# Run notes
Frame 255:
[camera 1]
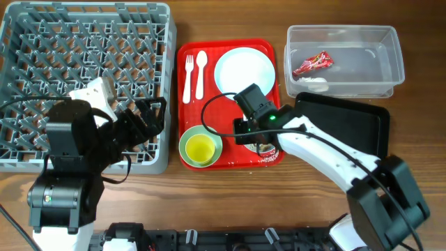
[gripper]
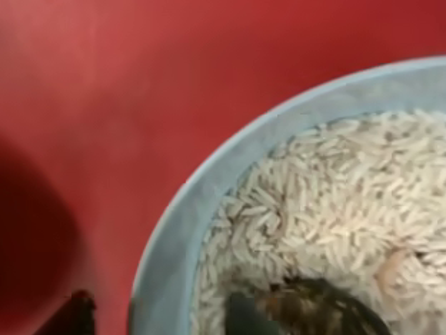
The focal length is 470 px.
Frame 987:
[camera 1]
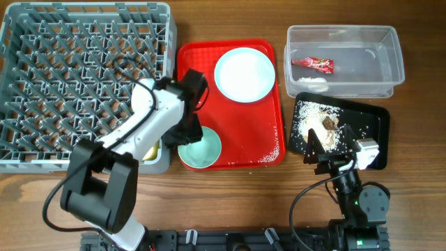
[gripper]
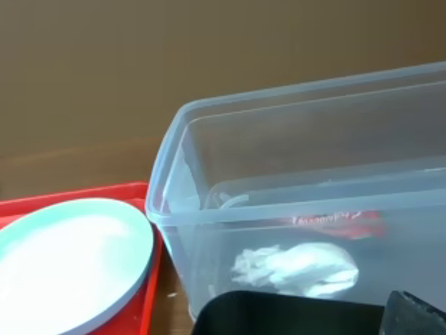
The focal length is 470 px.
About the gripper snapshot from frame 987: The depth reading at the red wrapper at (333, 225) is 11 in.
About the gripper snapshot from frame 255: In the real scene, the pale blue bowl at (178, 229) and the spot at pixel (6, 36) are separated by 3 in, point to point.
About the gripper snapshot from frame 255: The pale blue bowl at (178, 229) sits 5 in from the camera.
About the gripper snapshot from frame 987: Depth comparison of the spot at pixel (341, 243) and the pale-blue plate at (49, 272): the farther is the pale-blue plate at (49, 272).
